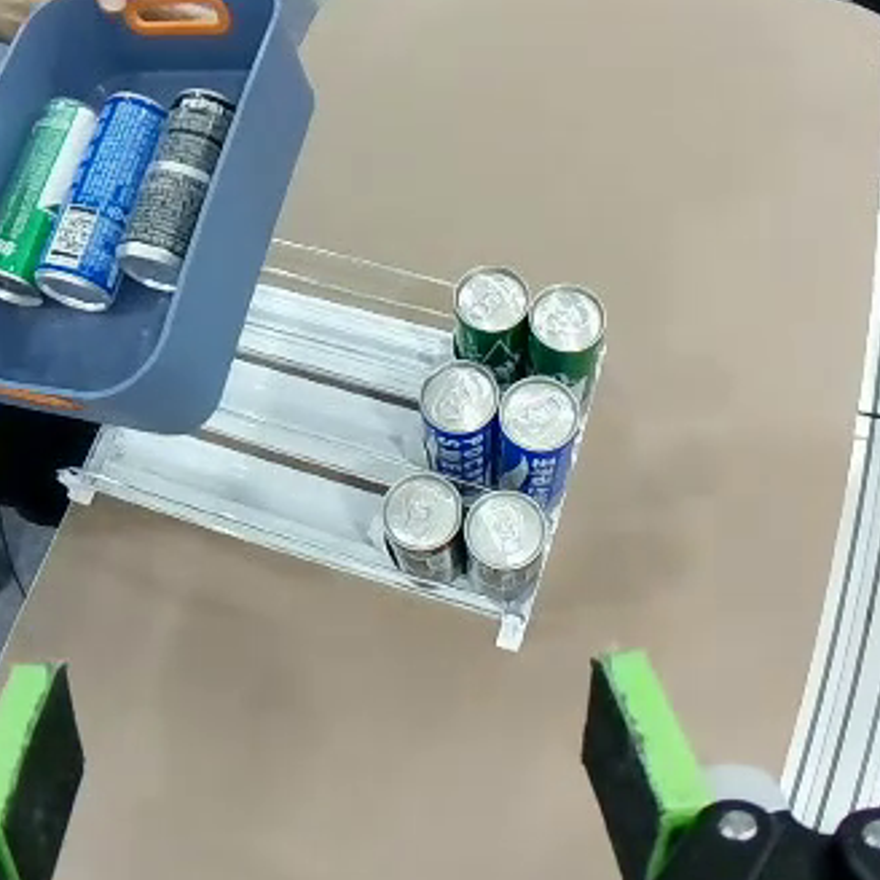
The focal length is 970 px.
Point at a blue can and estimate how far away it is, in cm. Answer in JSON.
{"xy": [76, 272], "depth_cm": 54.4}
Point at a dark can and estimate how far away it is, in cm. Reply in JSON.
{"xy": [486, 293], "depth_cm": 64.7}
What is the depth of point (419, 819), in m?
0.637
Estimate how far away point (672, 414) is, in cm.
74.0
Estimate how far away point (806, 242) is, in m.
0.788
